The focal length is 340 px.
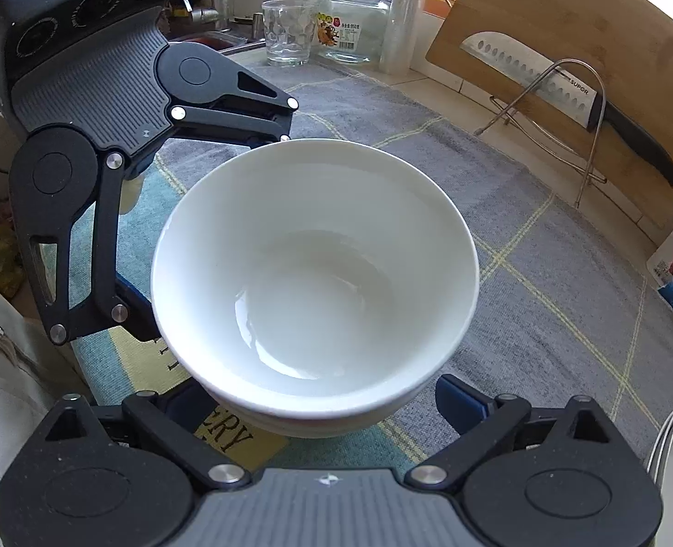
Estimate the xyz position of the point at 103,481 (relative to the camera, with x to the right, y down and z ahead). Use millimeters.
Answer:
(-43, 37, 43)

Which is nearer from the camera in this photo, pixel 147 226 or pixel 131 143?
pixel 131 143

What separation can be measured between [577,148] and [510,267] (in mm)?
194

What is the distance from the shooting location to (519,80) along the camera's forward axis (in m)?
0.303

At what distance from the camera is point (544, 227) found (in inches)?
10.87

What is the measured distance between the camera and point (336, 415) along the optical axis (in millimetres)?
79

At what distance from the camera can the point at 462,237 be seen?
0.108m

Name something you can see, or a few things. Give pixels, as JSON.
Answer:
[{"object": "wire rack", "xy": [571, 84]}, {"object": "glass", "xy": [289, 30]}]

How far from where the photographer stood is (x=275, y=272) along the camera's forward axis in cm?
13.8

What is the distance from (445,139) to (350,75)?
0.177 meters

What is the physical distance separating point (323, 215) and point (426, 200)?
0.042 meters

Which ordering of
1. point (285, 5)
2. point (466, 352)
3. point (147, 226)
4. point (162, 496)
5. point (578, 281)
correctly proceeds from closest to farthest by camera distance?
point (162, 496) → point (466, 352) → point (147, 226) → point (578, 281) → point (285, 5)

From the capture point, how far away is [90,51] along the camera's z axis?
10.1 cm

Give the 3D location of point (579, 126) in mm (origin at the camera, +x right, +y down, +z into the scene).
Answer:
(262, -162, 276)

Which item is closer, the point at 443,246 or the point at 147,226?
the point at 443,246

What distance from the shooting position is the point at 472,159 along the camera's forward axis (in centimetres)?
31.9

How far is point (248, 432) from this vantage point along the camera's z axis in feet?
0.502

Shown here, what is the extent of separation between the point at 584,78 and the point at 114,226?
16.76 inches
